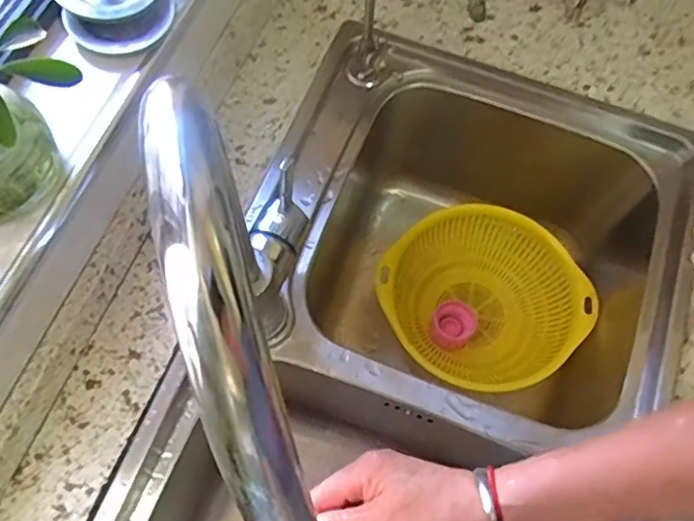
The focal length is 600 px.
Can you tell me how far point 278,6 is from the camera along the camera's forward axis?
64.1 cm

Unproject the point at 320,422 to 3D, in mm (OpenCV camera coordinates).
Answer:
(-29, 177, 656)

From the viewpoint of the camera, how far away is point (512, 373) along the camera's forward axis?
654 millimetres

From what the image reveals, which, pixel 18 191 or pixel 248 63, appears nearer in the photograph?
pixel 18 191

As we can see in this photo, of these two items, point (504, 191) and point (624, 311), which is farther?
point (504, 191)

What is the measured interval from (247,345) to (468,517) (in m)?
0.238

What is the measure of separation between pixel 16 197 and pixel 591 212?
1.908 feet

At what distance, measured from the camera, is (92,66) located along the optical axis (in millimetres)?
484

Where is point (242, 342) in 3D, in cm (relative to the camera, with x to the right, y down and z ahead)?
(-2.9, 2.3, 16.9)

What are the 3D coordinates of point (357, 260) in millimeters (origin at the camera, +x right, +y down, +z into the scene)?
(13, 1, 759)

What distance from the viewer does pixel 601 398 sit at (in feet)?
2.002

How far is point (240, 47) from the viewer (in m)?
0.597

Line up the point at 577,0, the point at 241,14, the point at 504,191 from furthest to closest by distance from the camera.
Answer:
1. the point at 504,191
2. the point at 577,0
3. the point at 241,14

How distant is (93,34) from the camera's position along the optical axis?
1.562ft

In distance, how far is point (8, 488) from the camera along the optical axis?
1.507 feet

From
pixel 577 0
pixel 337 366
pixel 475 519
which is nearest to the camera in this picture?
pixel 475 519

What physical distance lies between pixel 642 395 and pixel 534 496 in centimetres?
22.6

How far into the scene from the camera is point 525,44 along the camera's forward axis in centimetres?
63.9

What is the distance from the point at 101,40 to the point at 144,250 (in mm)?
177

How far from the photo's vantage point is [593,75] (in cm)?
63.4

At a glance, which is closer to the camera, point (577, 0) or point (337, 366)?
point (337, 366)

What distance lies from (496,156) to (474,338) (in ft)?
0.712

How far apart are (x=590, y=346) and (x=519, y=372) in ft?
0.256
